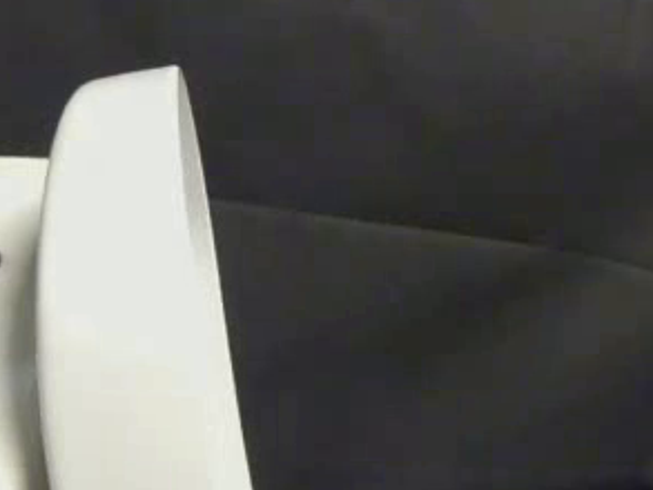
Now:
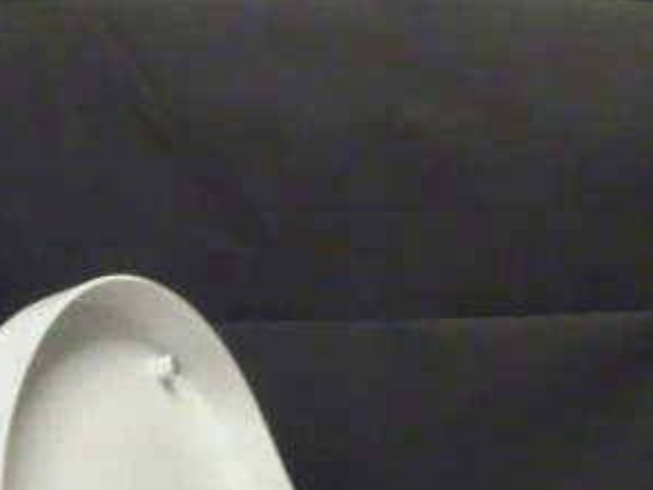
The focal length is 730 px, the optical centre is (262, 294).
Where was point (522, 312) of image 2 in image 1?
[410, 228]
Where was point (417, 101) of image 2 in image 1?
[367, 2]
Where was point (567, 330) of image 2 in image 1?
[447, 252]
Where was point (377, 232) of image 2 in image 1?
[292, 123]
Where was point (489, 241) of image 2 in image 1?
[397, 152]
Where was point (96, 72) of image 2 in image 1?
out of view
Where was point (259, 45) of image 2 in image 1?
out of view
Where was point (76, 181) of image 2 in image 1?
out of view
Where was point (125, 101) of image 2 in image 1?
out of view
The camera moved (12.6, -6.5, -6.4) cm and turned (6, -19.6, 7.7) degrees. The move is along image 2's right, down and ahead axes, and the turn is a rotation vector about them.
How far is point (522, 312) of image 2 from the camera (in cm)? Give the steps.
Same point in image 1: (410, 228)
Lens distortion: too large to triangulate
Depth ≈ 75.2 cm
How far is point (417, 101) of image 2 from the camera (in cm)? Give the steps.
Same point in image 1: (367, 2)
Lens distortion: too large to triangulate
Depth ≈ 67.8 cm
